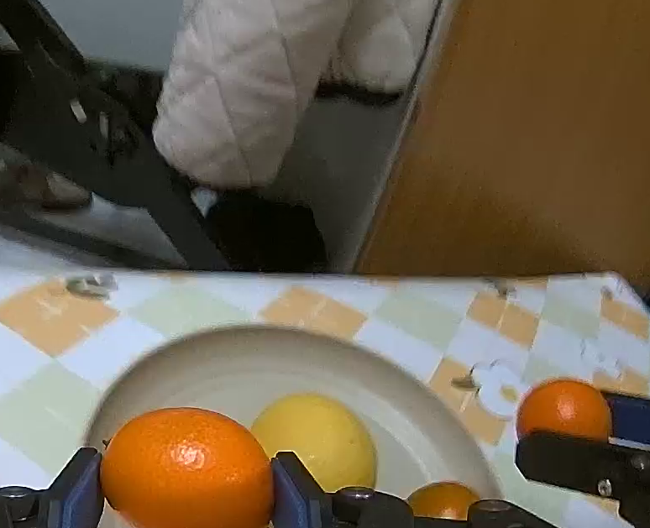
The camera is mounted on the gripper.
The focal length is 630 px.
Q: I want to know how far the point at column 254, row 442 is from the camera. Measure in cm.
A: 14.7 cm, roughly.
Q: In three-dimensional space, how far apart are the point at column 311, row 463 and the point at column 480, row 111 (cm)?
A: It comes to 42.0 cm.
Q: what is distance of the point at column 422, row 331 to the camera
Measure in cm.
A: 41.7 cm, roughly.
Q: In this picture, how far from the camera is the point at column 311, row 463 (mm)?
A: Around 229 mm.
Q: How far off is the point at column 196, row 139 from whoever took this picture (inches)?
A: Its depth is about 27.6 in.
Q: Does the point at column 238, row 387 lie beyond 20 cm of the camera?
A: Yes
